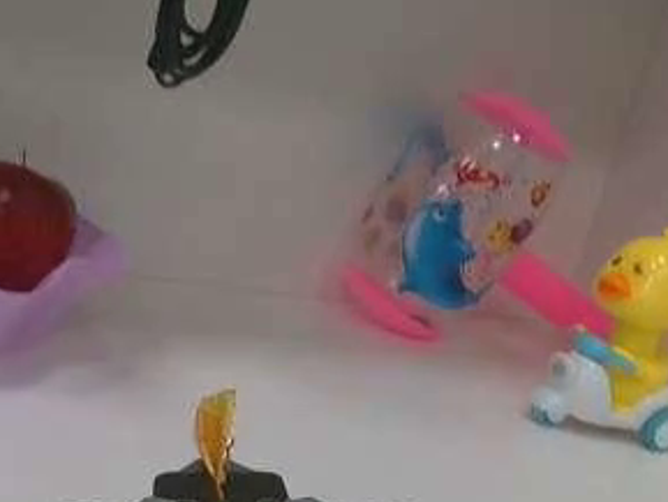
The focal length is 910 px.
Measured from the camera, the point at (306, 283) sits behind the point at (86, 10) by 124 mm.
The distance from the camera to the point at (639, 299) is 539 mm.
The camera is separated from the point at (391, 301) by 641 mm.
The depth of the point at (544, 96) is 729 mm.
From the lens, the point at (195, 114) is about 609 mm away.
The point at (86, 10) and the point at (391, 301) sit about 282 mm from each other.
